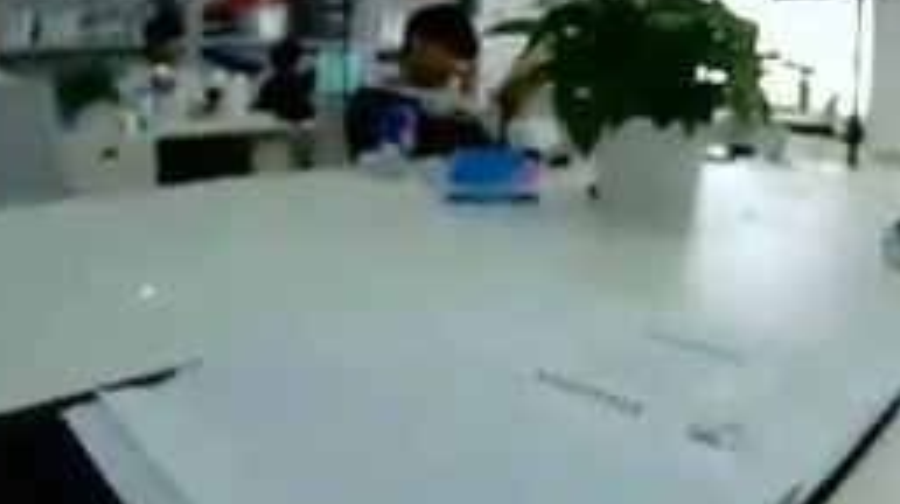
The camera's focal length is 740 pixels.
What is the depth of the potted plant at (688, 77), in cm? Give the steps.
True span ≈ 25.6 cm
Edge pixels: (567, 138), (755, 45)
Span in pixels = √((755 - 567)² + (138 - 45)²) = 210 px
Distance from the camera = focal length · true span / span in pixels = 740 · 25.6 / 210 = 90.2 cm
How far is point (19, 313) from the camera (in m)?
0.460
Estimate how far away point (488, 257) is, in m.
0.690
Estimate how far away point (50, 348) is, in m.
0.402
